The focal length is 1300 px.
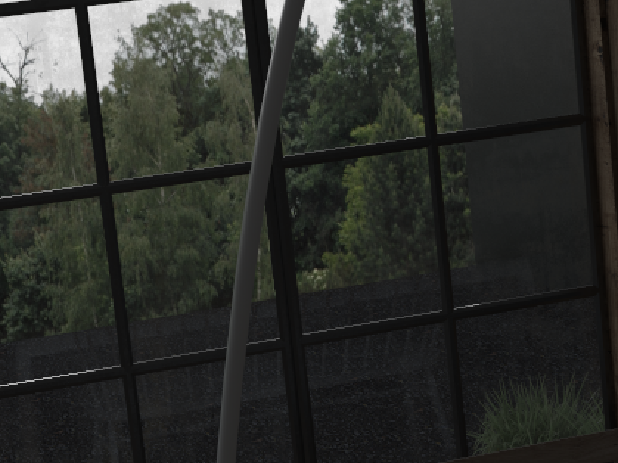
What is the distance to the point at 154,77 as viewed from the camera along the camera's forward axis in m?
3.01

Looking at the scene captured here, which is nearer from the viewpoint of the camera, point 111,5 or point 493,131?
point 111,5

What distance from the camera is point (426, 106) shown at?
3.24 m

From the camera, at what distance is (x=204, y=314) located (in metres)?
3.09

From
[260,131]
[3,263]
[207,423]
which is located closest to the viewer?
[260,131]

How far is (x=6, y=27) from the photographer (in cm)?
288

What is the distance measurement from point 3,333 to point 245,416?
0.62 m

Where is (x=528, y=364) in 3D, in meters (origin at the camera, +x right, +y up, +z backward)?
(0.54, -0.34, -3.40)

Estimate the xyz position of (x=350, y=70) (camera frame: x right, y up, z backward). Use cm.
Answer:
(9, 38, -317)

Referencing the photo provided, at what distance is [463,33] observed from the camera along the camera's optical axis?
3.27 m

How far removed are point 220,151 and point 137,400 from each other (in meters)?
0.62

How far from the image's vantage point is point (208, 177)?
10.1 ft

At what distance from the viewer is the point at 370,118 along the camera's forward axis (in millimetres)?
3200

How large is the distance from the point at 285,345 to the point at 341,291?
191 millimetres

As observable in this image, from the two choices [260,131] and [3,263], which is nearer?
[260,131]

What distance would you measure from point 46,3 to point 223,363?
37.1 inches

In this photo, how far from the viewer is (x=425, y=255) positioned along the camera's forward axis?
328 cm

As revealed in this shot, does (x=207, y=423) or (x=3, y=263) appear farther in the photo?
(x=207, y=423)

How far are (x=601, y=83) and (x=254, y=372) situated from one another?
3.60 feet

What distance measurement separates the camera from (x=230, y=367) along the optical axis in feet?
4.42

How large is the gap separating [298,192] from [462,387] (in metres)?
0.65

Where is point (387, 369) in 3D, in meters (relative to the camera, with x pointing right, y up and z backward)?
(0.19, -0.34, -3.27)

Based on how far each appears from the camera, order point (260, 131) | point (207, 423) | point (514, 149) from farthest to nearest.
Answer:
point (514, 149) > point (207, 423) > point (260, 131)
